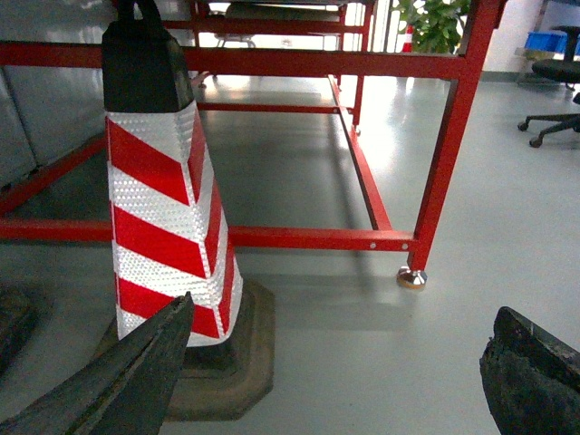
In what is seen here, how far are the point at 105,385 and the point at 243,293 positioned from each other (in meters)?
0.80

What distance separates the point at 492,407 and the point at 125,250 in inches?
22.93

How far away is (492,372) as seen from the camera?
0.309ft

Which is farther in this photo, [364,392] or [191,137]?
[364,392]

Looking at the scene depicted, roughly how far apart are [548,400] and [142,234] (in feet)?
1.88

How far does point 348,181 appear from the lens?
154.9 cm

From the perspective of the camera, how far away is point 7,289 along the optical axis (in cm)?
83.8

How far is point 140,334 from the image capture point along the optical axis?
82 mm

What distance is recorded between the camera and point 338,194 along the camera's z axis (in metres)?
1.44

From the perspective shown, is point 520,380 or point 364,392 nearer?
point 520,380

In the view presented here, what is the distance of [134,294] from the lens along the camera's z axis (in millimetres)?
615

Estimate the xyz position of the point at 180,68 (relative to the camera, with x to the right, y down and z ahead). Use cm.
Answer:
(-16.5, -22.3, 51.4)

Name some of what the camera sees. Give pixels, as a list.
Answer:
- bright-blue container [552,41]
- office chair [564,70]

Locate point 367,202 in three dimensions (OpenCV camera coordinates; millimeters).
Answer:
(215, -68, 1112)

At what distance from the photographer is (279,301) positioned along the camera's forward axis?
91.9 centimetres

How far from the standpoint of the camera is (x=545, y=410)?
0.08m

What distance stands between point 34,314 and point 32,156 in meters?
0.78

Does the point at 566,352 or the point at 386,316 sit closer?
the point at 566,352
